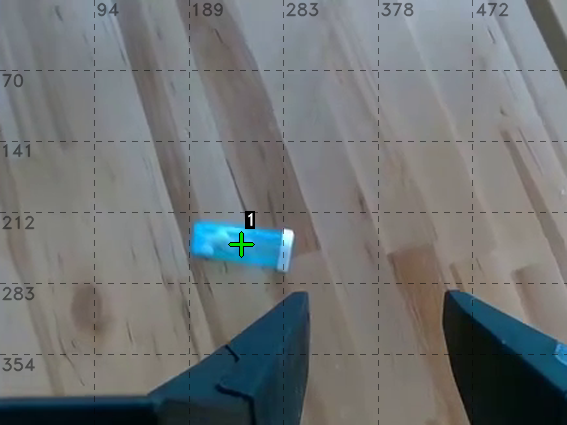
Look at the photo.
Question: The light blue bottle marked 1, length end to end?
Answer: 2.5 inches

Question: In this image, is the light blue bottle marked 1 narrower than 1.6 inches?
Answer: yep

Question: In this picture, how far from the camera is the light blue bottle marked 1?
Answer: 10.8 inches

